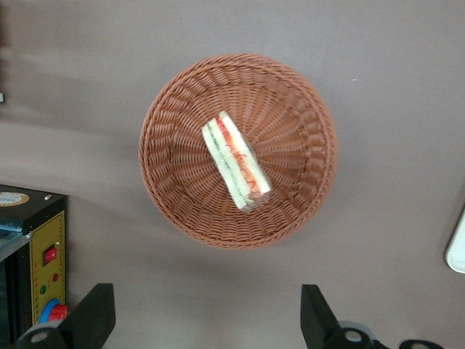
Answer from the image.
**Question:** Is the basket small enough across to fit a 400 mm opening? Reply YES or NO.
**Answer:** YES

